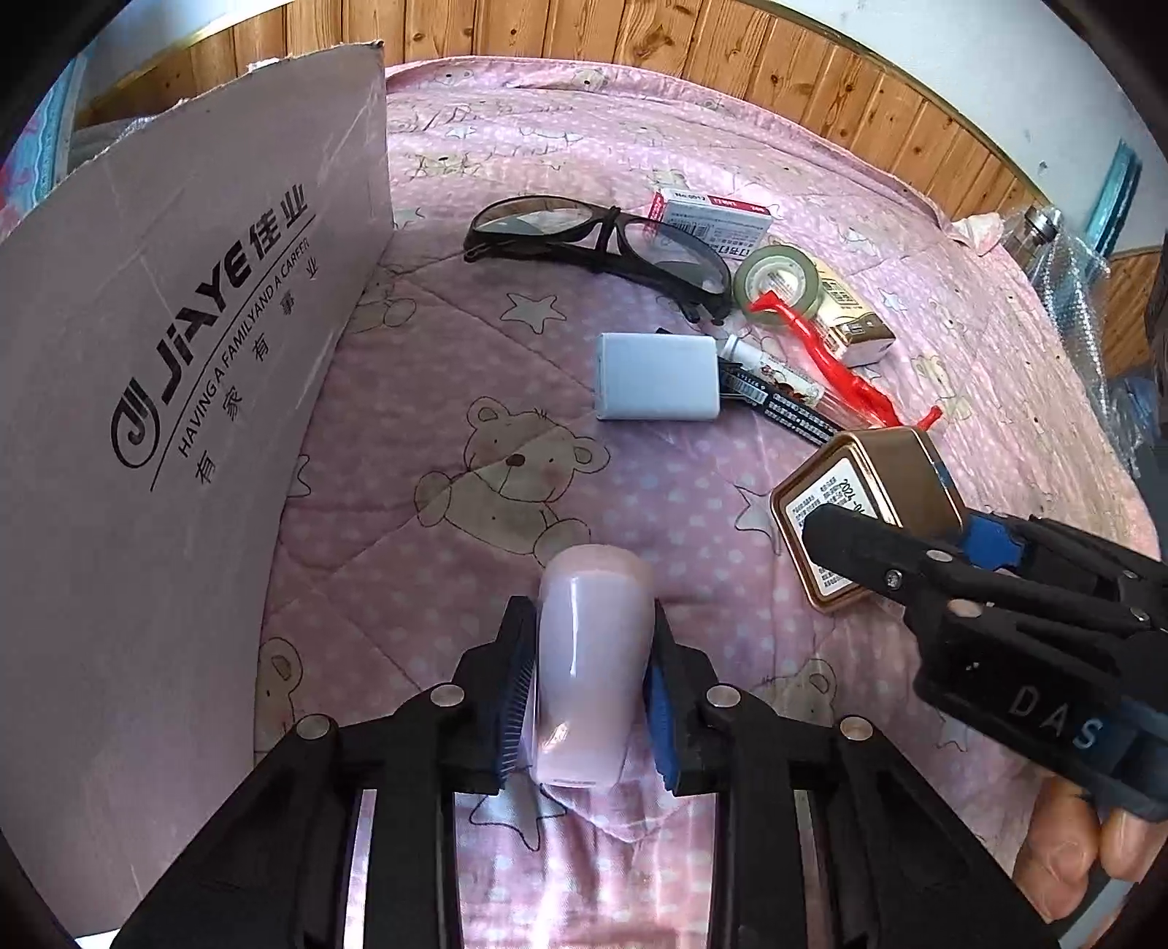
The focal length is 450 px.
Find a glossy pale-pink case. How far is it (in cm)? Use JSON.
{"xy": [590, 657], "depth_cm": 8.5}
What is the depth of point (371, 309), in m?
0.178
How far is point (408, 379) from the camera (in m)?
0.161
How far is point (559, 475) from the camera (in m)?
0.149
